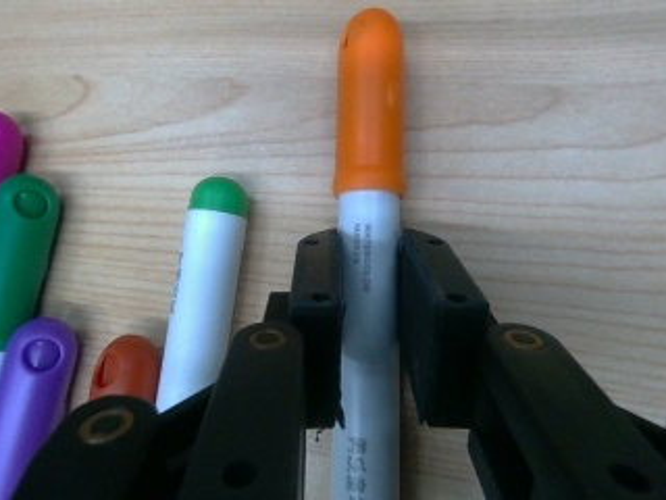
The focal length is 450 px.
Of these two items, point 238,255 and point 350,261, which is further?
point 238,255

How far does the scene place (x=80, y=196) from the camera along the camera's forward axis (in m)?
0.132

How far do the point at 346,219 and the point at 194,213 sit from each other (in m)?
0.040

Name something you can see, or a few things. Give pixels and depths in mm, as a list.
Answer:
- orange-capped marker (369, 157): 90 mm

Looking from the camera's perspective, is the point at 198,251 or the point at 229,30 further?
the point at 229,30

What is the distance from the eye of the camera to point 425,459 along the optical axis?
4.19 inches

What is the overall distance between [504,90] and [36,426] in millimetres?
145

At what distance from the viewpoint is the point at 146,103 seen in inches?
5.20

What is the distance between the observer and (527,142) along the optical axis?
112 mm

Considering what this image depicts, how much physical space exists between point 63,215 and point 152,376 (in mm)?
59

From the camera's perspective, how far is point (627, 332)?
103 mm

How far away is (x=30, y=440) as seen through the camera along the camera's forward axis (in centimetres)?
11.1

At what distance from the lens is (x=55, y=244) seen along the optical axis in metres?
0.131

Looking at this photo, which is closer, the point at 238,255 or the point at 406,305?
the point at 406,305

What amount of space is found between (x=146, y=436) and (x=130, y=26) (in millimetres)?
129

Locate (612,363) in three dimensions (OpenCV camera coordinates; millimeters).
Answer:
(63, 26, 103)

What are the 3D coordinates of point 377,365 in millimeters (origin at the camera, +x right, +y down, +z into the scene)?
(9, 22, 87)

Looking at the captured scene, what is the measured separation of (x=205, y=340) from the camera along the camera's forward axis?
0.106 metres
